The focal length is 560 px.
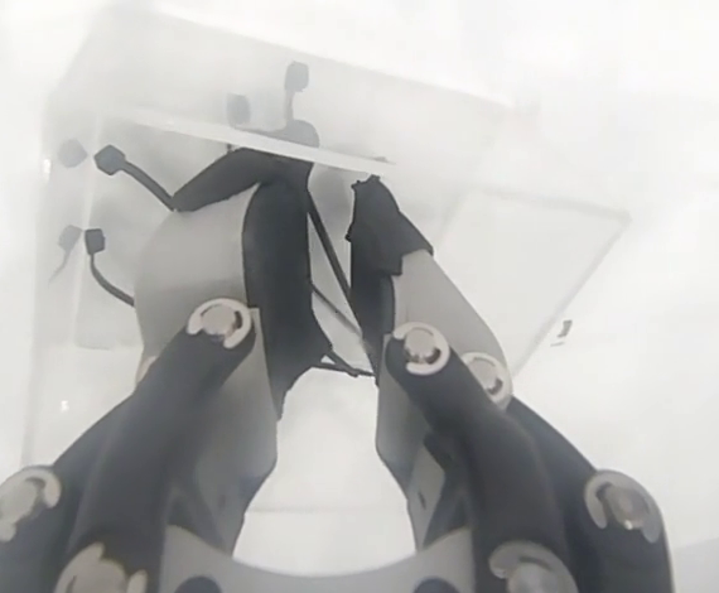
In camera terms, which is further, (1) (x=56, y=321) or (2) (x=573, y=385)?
(2) (x=573, y=385)

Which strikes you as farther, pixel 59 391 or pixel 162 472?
pixel 59 391

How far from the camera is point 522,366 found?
20.0cm

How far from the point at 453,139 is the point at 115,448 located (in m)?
0.098

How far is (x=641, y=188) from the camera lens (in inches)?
6.17

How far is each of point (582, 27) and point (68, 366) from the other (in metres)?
0.155

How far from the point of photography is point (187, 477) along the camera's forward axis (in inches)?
2.96

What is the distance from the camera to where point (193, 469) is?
0.250ft

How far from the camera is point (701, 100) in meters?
0.141

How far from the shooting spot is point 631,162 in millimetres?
150

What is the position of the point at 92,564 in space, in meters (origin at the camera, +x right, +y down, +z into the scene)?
(-0.031, 0.029, 0.068)

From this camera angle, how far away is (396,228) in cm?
10.5

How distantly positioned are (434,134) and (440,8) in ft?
0.096

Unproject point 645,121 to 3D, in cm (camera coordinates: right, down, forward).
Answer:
(7.2, -4.5, 14.2)

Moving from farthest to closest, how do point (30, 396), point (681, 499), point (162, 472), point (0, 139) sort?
point (681, 499) → point (30, 396) → point (0, 139) → point (162, 472)

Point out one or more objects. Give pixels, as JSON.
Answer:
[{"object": "zip tie", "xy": [333, 250]}, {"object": "clear plastic holder", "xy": [530, 227]}]

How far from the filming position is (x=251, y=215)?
0.099 m
